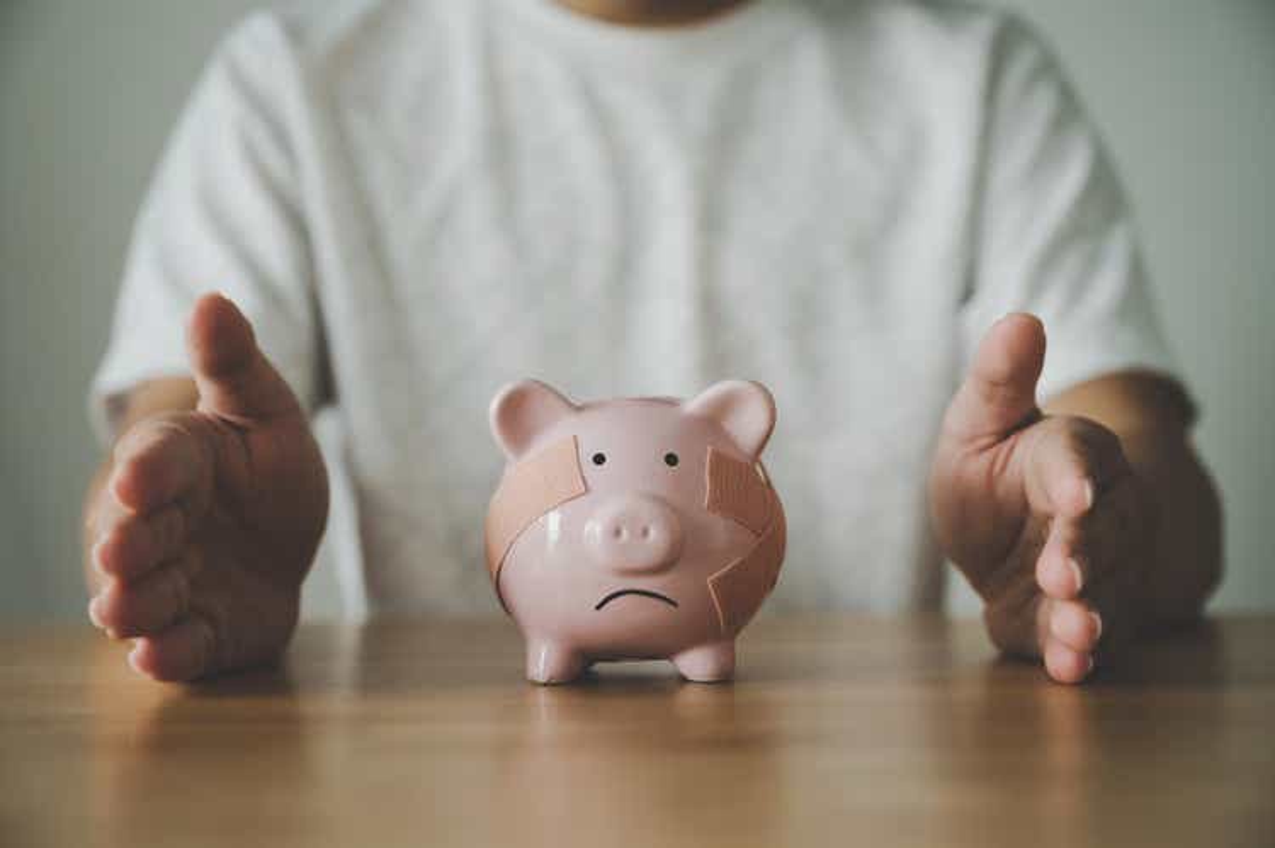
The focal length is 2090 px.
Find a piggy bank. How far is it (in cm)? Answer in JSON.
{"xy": [634, 527], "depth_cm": 63.3}
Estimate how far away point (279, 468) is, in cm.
69.7
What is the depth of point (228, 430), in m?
0.681
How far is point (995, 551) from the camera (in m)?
0.712
